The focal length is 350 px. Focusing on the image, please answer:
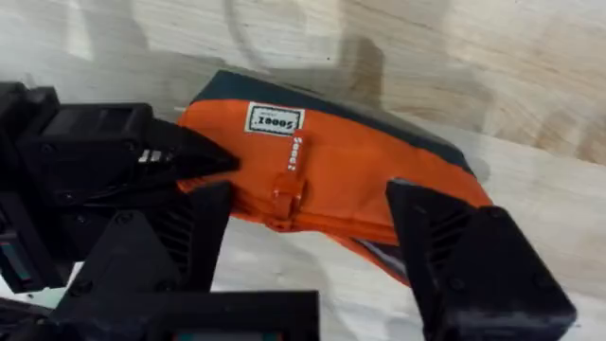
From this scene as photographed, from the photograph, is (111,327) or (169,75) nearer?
(111,327)

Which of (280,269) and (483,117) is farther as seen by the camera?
(280,269)

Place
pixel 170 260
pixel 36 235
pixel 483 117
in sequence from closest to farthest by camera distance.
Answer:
1. pixel 170 260
2. pixel 36 235
3. pixel 483 117

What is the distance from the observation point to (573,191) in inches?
11.14

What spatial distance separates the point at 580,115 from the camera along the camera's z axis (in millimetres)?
248

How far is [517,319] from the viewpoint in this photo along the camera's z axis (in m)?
0.100

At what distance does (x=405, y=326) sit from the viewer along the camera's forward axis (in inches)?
15.75

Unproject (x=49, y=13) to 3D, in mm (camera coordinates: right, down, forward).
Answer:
(-184, -108, 247)

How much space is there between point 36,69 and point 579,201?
1.477ft

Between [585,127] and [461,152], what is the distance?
0.086 metres

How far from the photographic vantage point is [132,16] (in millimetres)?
242

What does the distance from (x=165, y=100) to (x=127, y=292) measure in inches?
7.84

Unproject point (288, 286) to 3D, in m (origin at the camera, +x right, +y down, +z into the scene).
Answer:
(-0.021, 0.134, 0.382)

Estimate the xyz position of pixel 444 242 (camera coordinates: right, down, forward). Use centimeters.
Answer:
(5.3, 3.0, 13.4)

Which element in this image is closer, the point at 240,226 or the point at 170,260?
the point at 170,260

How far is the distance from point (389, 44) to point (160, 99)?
179mm

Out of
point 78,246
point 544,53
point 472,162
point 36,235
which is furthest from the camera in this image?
point 472,162

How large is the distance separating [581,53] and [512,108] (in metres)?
0.051

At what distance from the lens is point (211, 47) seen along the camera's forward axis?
248 millimetres

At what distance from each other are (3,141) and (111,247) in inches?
3.19

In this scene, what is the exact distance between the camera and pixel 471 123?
0.260 metres

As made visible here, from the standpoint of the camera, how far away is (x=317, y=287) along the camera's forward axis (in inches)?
14.91

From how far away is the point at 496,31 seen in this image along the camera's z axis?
22.5 cm
